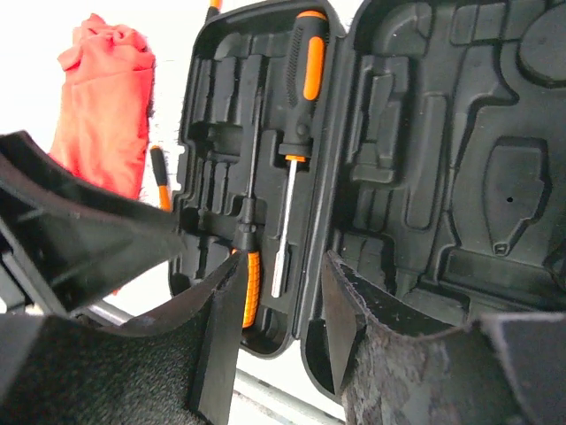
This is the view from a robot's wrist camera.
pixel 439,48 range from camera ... 18.4 cm
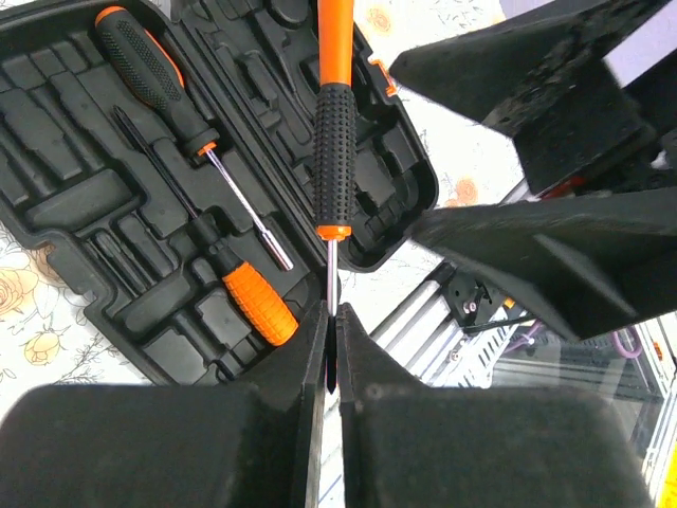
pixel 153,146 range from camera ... 25.4 cm
